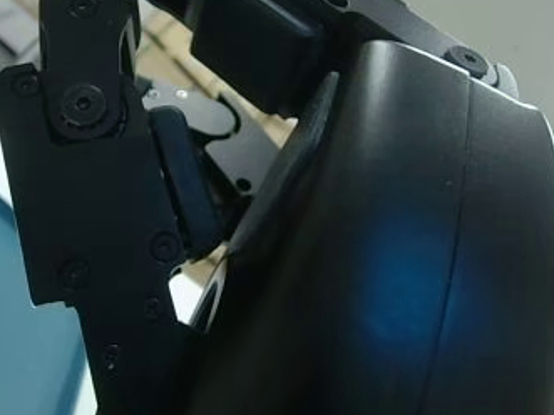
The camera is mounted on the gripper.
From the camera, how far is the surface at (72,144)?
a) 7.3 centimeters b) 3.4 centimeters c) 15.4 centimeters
a) 7.3 centimeters
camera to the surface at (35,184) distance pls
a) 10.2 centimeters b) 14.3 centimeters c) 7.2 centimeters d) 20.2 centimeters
c) 7.2 centimeters
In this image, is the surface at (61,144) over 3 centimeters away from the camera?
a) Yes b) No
a) Yes
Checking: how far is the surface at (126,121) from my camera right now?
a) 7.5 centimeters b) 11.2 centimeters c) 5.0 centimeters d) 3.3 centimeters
a) 7.5 centimeters
